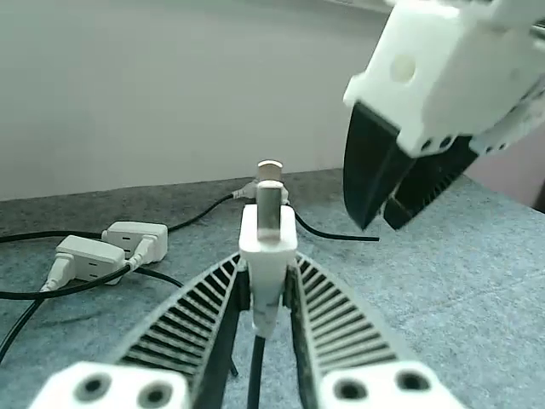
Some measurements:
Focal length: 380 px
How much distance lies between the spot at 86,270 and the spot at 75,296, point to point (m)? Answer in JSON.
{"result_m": 0.022}

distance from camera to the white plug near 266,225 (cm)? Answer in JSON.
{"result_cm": 10.8}

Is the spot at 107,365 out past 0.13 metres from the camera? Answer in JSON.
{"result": false}

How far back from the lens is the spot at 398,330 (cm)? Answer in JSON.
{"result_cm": 33.1}

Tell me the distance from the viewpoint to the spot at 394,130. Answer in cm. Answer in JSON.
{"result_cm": 13.5}

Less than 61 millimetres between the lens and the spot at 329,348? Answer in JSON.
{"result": false}

